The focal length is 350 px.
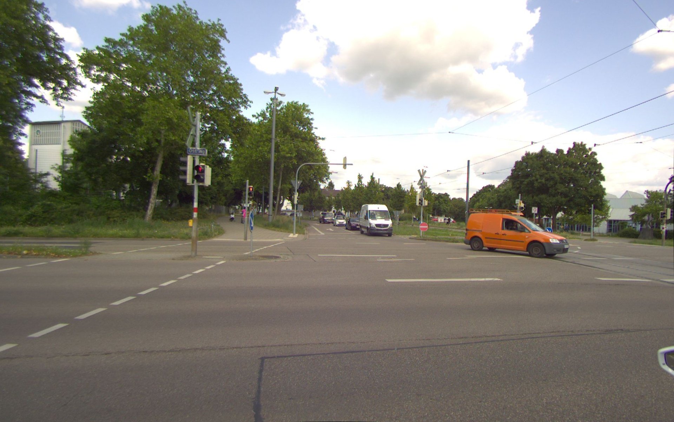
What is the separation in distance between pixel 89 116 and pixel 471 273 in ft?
73.1

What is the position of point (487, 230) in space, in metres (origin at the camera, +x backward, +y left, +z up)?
(-16.11, -6.87, -0.74)

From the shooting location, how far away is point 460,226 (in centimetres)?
1736

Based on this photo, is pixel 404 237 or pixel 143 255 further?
pixel 404 237

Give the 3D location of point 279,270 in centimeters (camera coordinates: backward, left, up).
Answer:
(-836, 146, -133)

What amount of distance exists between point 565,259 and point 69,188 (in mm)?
33920

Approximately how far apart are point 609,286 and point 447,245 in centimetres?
984

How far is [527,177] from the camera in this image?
164 feet

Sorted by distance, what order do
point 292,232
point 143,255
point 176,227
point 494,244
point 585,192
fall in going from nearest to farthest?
point 143,255 < point 494,244 < point 176,227 < point 292,232 < point 585,192

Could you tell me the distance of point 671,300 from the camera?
6.36 metres

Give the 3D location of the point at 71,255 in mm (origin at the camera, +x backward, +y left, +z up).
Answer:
(-9560, 7409, -1104)

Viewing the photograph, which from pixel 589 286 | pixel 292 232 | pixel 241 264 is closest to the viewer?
pixel 589 286

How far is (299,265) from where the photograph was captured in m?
9.32

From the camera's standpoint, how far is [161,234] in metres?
17.9

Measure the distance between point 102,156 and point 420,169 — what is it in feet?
93.5

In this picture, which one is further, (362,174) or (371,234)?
(362,174)

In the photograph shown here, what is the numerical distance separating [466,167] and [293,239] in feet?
160

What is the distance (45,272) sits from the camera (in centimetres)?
718

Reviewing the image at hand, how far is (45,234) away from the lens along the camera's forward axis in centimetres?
1685

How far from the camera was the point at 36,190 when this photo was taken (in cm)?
2672

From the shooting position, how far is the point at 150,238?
56.2 feet

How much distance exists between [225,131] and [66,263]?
16935 millimetres

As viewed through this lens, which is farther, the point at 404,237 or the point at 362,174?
the point at 362,174
